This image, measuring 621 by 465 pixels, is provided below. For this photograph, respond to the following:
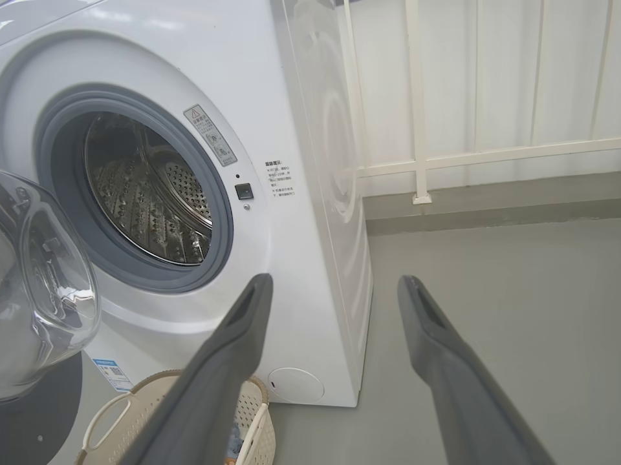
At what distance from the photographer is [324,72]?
50.2 centimetres

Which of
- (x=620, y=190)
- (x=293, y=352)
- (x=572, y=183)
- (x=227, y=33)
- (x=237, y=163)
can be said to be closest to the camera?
(x=227, y=33)

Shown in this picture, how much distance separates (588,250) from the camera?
0.89 metres

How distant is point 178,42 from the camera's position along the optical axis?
368 millimetres

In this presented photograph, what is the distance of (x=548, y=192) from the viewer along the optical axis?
1130 millimetres

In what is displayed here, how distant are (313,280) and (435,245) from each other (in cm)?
76.7

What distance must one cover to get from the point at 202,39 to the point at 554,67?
3.850 feet

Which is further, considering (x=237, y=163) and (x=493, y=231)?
(x=493, y=231)

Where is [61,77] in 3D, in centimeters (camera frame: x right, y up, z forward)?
(-32.9, 20.5, 44.1)

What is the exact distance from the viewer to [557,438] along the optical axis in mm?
468

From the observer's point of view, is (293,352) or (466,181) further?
(466,181)

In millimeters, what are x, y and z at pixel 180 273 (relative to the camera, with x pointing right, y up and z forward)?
(-235, -75, 584)

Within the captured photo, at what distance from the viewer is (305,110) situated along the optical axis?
39.9 centimetres

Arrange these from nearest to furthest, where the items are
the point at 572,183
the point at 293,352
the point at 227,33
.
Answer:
the point at 227,33
the point at 293,352
the point at 572,183

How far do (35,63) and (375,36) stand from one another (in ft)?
3.28

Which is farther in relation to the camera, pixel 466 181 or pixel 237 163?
pixel 466 181

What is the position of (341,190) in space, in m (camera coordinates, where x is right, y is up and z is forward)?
(0.055, 0.076, 0.581)

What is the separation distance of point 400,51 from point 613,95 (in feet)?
2.36

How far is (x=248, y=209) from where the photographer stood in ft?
1.51

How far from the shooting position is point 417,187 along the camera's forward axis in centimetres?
124.4

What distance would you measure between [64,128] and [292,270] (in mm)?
393

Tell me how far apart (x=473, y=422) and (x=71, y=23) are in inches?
20.91

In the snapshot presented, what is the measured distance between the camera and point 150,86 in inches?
16.39
